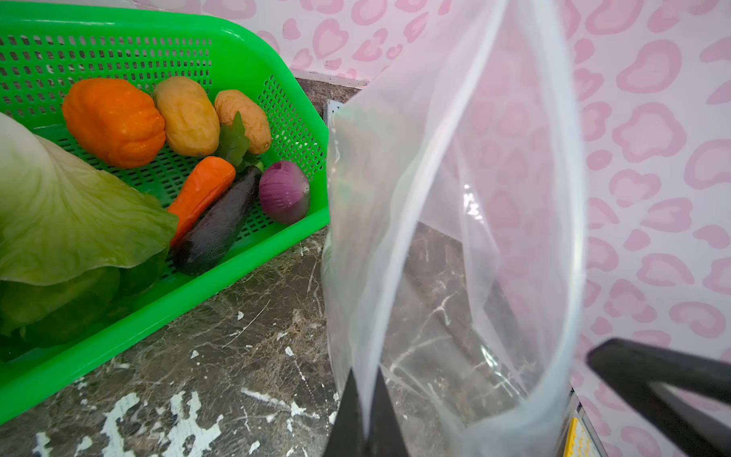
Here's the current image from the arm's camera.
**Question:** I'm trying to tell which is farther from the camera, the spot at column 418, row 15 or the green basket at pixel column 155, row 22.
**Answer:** The spot at column 418, row 15

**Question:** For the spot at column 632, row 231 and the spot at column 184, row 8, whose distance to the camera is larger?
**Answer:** The spot at column 632, row 231

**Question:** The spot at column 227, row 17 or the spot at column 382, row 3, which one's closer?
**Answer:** The spot at column 227, row 17

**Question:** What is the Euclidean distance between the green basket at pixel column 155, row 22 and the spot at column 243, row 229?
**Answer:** 220 mm

